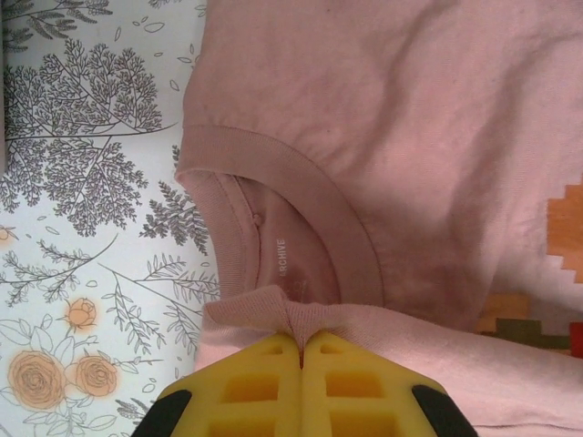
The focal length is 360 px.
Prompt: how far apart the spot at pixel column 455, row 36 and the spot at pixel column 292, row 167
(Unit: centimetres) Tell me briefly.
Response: 9.9 cm or so.

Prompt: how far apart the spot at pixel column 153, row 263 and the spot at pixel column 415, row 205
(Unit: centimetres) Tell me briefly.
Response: 14.6 cm or so.

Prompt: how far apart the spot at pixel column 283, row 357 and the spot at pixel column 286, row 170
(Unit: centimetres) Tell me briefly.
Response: 11.9 cm or so.

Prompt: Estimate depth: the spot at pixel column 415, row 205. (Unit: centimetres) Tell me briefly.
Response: The camera is 17.7 cm from the spot at pixel column 415, row 205.

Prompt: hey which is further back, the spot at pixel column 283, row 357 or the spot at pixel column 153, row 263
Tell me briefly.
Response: The more distant is the spot at pixel column 153, row 263.

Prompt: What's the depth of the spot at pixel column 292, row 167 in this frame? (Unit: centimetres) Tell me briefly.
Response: It's about 18.1 cm away.

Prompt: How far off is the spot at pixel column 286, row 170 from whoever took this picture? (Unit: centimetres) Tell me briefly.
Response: Roughly 18.1 cm from the viewpoint.

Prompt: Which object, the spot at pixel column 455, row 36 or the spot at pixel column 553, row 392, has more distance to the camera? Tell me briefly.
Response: It would be the spot at pixel column 455, row 36.

